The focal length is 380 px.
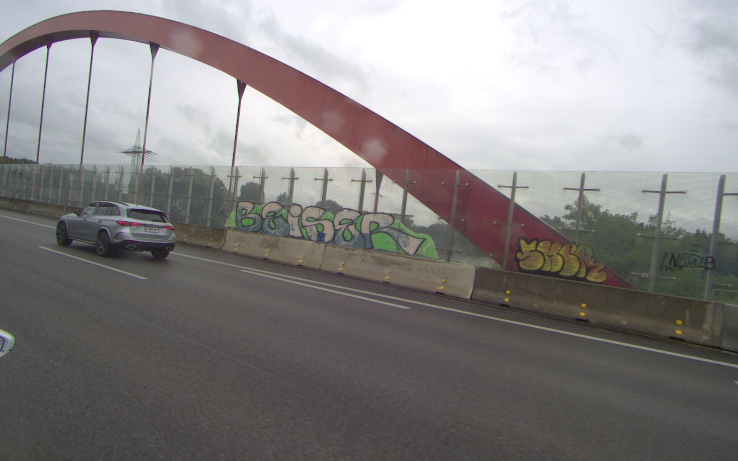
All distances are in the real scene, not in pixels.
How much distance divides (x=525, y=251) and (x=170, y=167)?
20.6 metres

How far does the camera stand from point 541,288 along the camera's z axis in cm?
1081

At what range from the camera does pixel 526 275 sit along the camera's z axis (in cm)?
1104

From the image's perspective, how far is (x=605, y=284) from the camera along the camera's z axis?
36.5 ft

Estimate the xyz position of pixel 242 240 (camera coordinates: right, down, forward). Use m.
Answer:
(-5.89, 0.00, 17.44)

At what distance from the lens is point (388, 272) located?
13.4m

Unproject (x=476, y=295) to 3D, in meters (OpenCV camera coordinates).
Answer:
(3.25, 1.62, 11.61)

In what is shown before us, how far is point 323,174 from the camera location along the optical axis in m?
16.6

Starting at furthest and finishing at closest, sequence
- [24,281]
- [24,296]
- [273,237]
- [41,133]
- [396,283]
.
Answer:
[41,133] > [273,237] > [396,283] > [24,281] > [24,296]

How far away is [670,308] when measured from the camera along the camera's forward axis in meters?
9.28

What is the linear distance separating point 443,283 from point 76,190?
100 feet

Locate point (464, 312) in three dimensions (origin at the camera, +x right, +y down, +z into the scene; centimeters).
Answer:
(234, 174, 952)

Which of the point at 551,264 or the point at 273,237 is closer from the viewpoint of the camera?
the point at 551,264

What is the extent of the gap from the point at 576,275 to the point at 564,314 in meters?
1.66

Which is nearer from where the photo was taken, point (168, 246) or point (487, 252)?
point (168, 246)

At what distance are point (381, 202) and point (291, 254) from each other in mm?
4310

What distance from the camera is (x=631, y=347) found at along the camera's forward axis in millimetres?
7844

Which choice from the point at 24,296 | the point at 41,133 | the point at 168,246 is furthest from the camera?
the point at 41,133

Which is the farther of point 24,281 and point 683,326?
point 683,326

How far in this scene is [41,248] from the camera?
36.9 feet

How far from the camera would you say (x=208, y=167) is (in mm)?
20718

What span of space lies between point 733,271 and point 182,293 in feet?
42.3

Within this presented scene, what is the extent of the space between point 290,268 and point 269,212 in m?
4.42
